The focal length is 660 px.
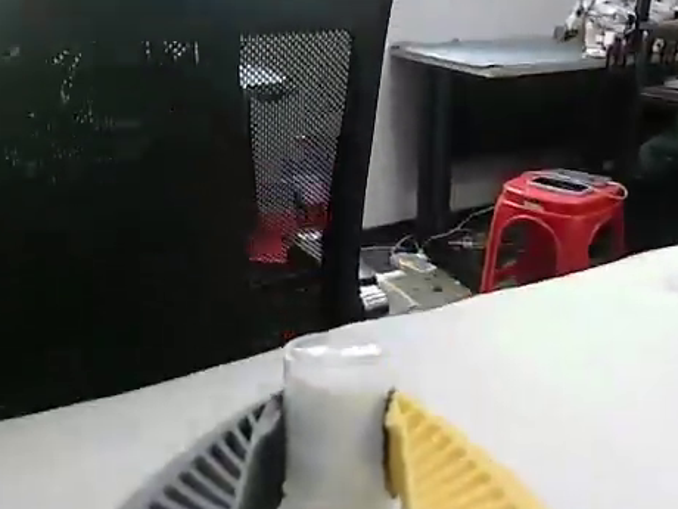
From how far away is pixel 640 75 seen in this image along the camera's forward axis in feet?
5.571

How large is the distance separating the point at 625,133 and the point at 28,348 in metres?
1.687

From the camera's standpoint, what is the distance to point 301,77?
1.563ft

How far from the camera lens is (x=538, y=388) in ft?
1.218

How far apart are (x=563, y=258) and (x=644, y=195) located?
27.8cm

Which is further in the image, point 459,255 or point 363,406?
point 459,255

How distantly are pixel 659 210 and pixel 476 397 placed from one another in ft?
4.659

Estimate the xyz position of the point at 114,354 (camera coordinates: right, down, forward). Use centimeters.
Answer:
(-17.4, 7.8, 51.6)

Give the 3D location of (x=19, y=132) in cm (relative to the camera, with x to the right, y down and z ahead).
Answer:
(-20.3, -7.8, 43.4)

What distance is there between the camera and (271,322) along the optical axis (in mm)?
568

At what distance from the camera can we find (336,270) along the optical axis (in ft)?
1.973

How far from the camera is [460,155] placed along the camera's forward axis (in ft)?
6.550

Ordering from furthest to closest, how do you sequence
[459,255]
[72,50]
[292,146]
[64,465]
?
[459,255] > [292,146] > [72,50] > [64,465]

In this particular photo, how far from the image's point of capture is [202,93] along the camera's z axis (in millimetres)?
457

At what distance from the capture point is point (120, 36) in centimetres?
41.6

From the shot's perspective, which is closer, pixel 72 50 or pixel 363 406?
pixel 363 406

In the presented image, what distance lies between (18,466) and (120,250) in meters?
0.185

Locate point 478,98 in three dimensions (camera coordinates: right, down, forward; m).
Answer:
(0.398, -0.445, 1.913)

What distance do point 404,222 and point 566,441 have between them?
1778mm

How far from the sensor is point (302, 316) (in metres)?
0.594

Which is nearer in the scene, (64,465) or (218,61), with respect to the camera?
(64,465)

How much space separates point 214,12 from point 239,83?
0.051 m

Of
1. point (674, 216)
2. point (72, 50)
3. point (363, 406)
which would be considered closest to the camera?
point (363, 406)
